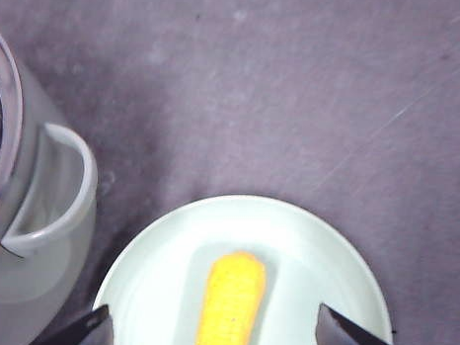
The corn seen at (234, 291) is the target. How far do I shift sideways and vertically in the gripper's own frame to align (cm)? right by 1.3 cm, then down by 7.1 cm
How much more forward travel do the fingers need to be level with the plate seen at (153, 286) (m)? roughly 0.180 m
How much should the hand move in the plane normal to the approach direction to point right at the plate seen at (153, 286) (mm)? left by 46 mm, then down by 87 mm
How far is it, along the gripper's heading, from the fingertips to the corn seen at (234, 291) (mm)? roughly 142 mm
